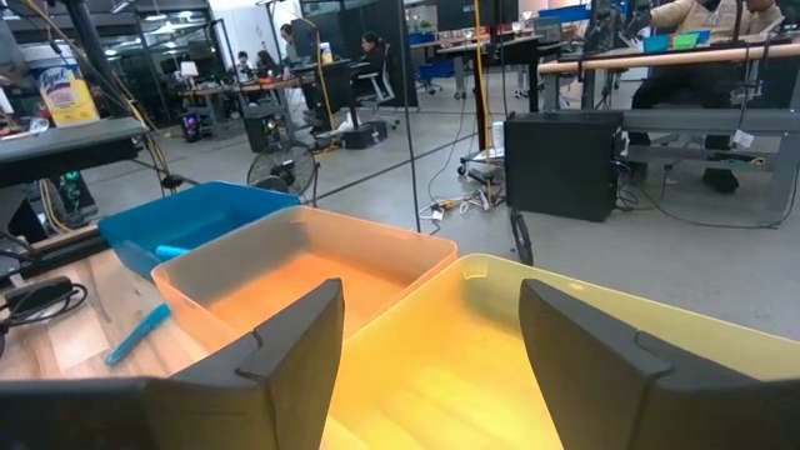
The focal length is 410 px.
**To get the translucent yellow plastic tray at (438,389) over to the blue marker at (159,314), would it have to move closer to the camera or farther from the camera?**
farther

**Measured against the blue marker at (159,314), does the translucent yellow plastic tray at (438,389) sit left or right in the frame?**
right

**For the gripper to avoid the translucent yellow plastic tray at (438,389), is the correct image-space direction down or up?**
up

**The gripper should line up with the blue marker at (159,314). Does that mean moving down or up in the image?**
down

